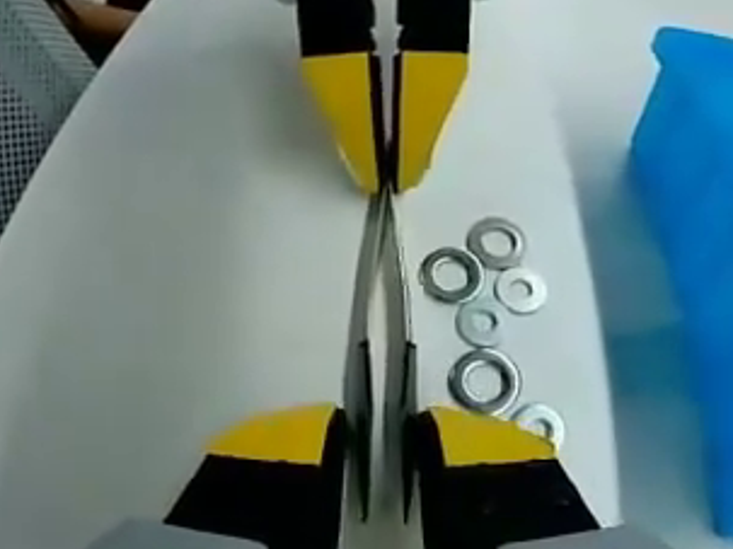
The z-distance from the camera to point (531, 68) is 21 cm.
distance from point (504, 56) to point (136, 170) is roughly 17 cm
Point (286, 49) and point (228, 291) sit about 12 cm from each other.
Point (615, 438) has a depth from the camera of 13 cm.
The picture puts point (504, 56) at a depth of 21 cm.
